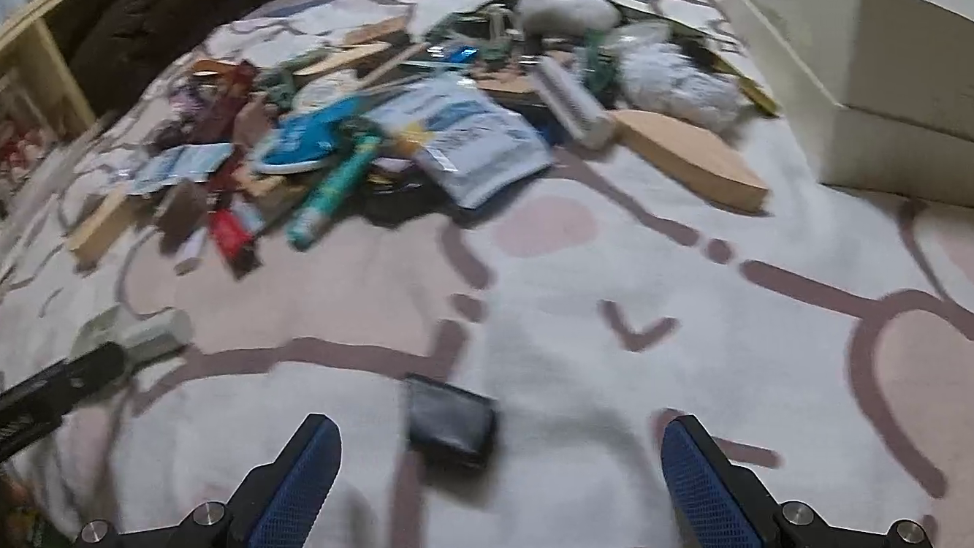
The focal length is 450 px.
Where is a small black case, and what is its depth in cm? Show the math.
Position in the image: (451, 419)
Edges: (435, 466), (456, 387)
Apparent span = √((456 - 435)² + (466 - 387)²) = 82 px
Real span ≈ 2.6 cm
Distance = focal length × real span / apparent span = 450 × 2.6 / 82 = 14.3 cm
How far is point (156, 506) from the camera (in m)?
0.13
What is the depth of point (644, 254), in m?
0.18
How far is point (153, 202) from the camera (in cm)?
27.8
